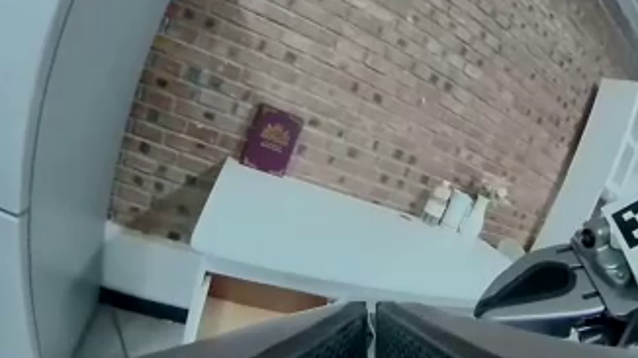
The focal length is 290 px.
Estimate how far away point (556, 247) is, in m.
0.252
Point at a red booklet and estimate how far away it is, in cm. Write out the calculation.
Location: (273, 130)
Edge pixels: (249, 133), (294, 148)
Apparent size = sqrt((294 - 249)^2 + (148 - 133)^2) = 47 px
Real size ≈ 15.9 cm
Depth = focal length * real size / apparent size = 290 * 15.9 / 47 = 98.1 cm
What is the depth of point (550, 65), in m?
1.424
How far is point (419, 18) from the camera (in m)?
1.096
